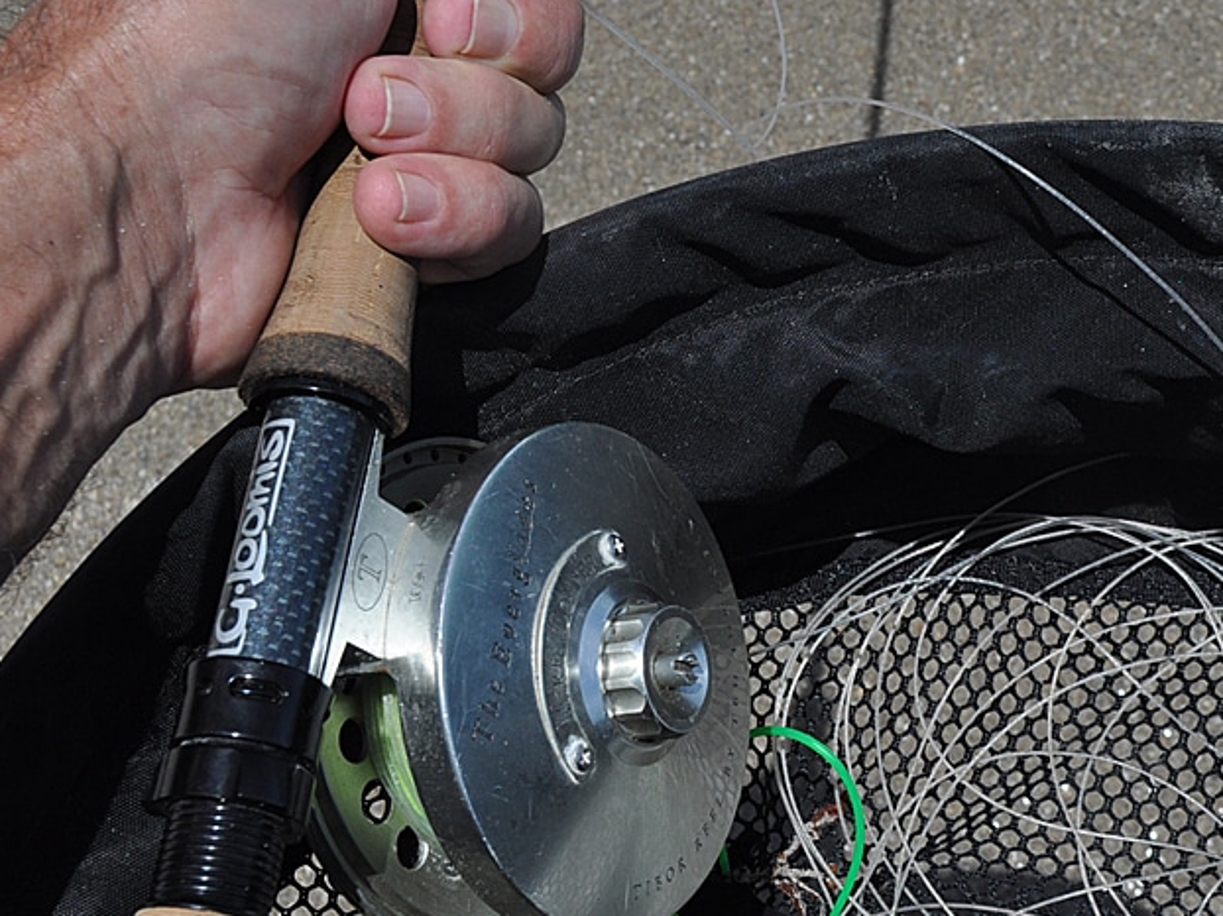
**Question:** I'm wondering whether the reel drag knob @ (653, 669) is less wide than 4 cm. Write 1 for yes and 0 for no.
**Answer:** 1

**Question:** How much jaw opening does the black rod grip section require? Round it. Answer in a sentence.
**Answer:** The true width of the black rod grip section is 2 cm.

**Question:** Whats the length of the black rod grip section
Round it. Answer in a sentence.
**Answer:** The longest visible dimension of the black rod grip section is 9 cm.

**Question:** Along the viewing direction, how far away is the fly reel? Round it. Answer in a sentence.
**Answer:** The picture puts the fly reel at a depth of 52 cm.

